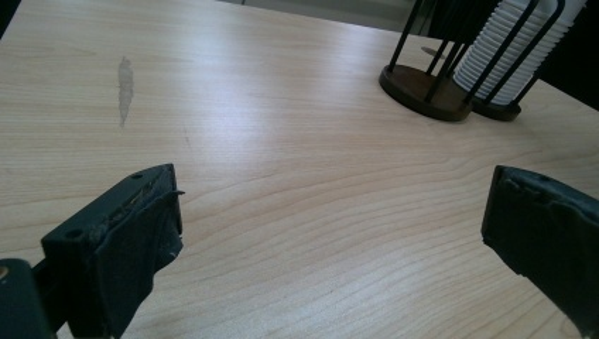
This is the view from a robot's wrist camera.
[request] How far does pixel (x=225, y=69) lie from the point of view of this shot?
[reply] Around 0.274 metres.
[request] Could you figure out which of pixel (x=270, y=98) and pixel (x=178, y=164) is farther away?
[reply] Pixel (x=270, y=98) is further.
[request] Distance of pixel (x=334, y=284) from camera < 0.085 metres?
[reply] no
[request] Taking depth into account, what's the distance between pixel (x=225, y=69) and pixel (x=298, y=98)?
[reply] I'd say 0.071 metres.
[request] For this photo, is pixel (x=298, y=98) or pixel (x=524, y=322) closer to the camera?
[reply] The closer one is pixel (x=524, y=322).
